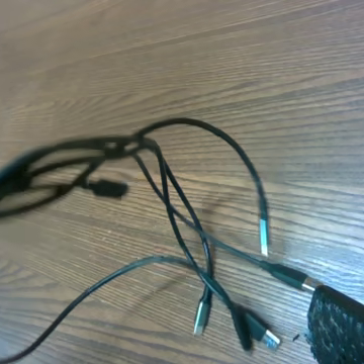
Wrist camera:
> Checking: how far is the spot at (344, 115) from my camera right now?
31.9 cm.
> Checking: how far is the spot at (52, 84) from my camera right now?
60.9 cm.
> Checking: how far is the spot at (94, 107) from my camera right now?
51.2 cm.
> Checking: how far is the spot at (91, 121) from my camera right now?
50.1 cm.
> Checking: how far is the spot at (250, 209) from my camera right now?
32.4 cm.
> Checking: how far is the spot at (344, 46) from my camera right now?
34.7 cm.
